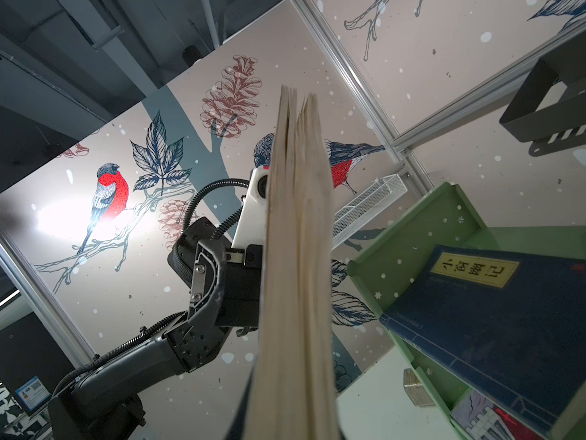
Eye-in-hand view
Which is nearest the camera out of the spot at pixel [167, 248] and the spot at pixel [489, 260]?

the spot at pixel [489, 260]

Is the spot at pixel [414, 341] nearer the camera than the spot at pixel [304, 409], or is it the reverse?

the spot at pixel [304, 409]

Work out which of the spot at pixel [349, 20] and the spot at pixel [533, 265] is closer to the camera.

the spot at pixel [533, 265]

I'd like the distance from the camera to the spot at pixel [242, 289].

23.0 centimeters

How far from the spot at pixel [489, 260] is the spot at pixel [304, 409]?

28.8 centimeters

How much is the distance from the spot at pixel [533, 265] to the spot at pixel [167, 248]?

72.9 centimeters

